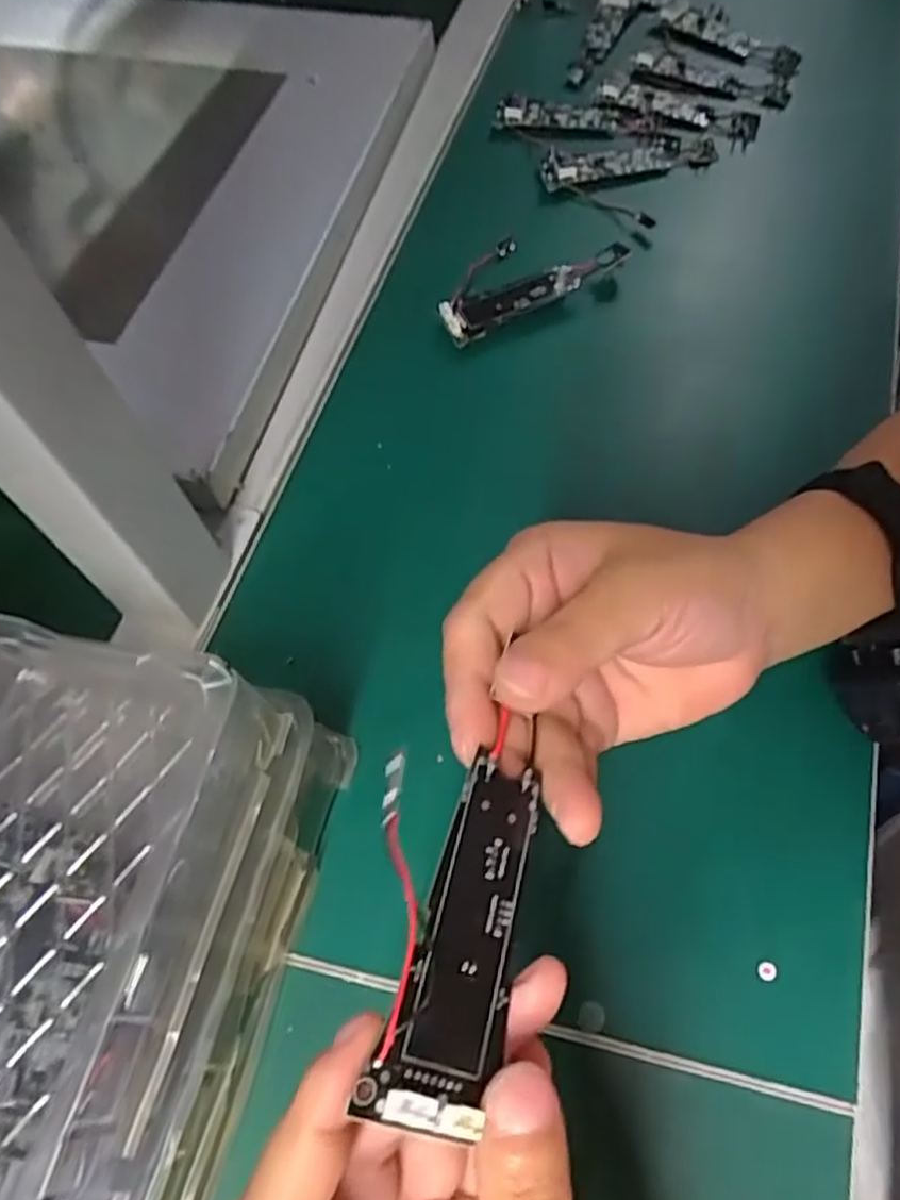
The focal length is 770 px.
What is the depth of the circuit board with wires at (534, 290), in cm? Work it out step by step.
Edges: (447, 332), (629, 246)
True span ≈ 11.5 cm
Span in the image = √((629 − 447)² + (332 − 246)²) = 201 px
Depth = focal length × true span / span in the image = 770 × 11.5 / 201 = 44.1 cm
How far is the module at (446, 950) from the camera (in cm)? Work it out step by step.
Edges: (531, 762), (418, 1134)
True span ≈ 8.7 cm
Span in the image = √((531 − 418)² + (1134 − 762)²) = 389 px
Depth = focal length × true span / span in the image = 770 × 8.7 / 389 = 17.2 cm
